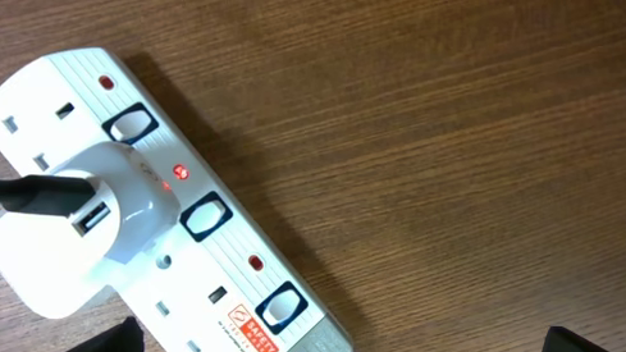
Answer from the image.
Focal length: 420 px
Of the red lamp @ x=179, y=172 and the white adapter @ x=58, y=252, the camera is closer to the white adapter.
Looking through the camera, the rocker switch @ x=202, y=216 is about 191 millimetres away.
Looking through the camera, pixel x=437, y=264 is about 206 millimetres away.
